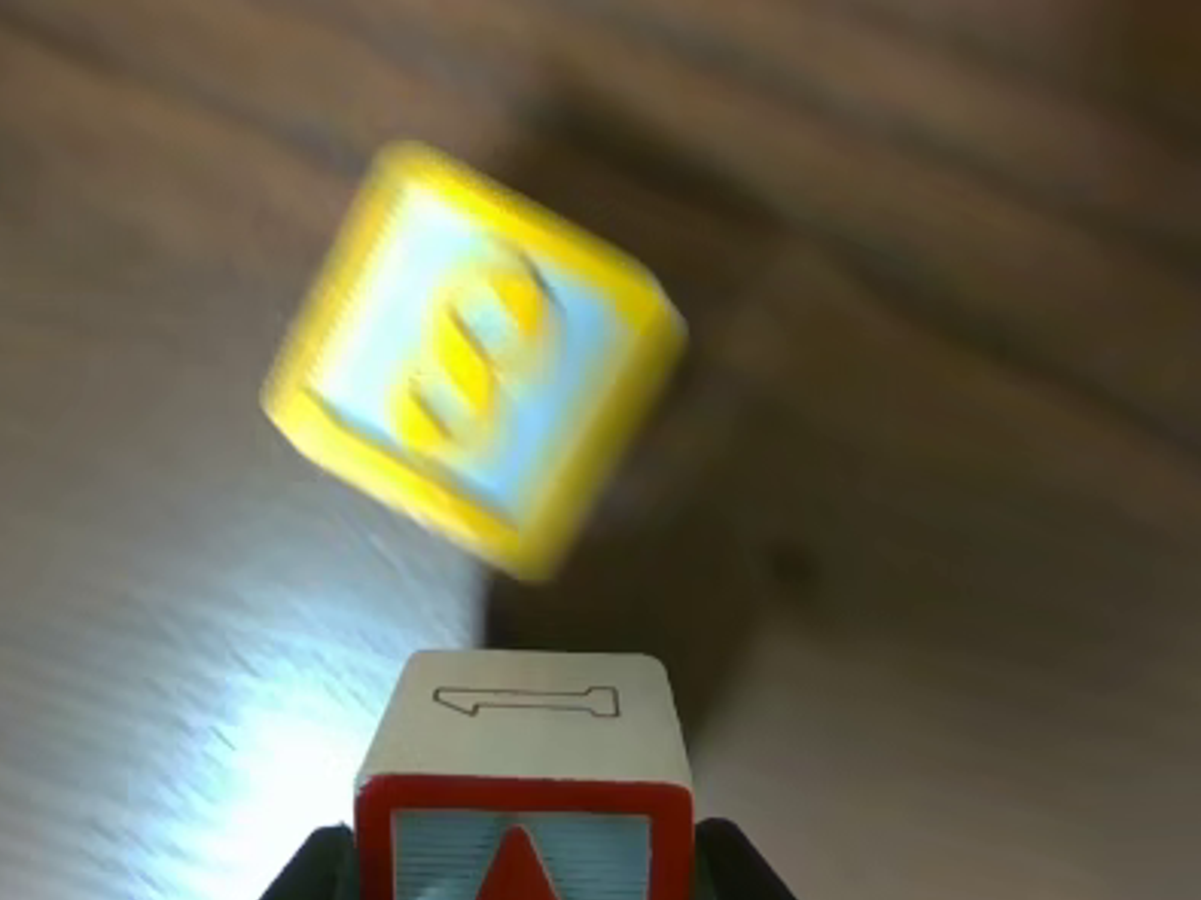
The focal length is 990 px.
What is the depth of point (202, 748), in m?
0.135
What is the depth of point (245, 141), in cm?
12.2
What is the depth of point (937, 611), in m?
0.121
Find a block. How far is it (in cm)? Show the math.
Location: (522, 788)
Endpoints: (358, 850), (690, 864)
Apparent size = sqrt((690 - 358)^2 + (864 - 850)^2) = 332 px
Actual size ≈ 2.9 cm
Distance from the camera = focal length * actual size / apparent size = 990 * 2.9 / 332 = 8.6 cm
